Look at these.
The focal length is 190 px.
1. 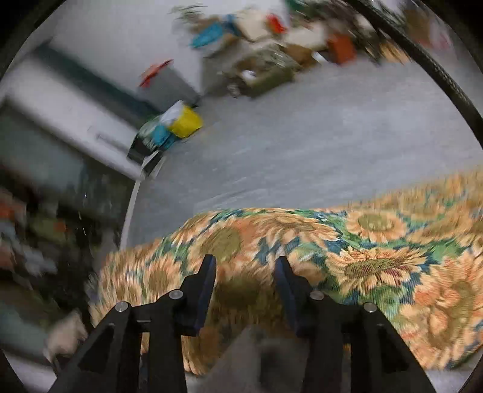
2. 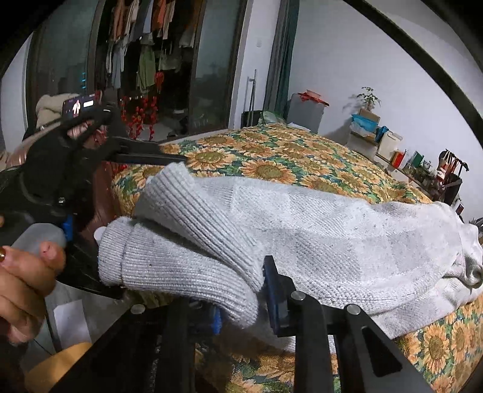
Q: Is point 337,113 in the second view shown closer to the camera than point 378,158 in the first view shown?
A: No
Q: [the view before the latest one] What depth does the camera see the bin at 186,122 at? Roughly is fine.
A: 1.7 m
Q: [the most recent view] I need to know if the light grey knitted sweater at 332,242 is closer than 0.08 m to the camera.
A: No
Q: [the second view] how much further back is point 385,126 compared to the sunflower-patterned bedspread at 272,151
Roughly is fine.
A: 1.2 m
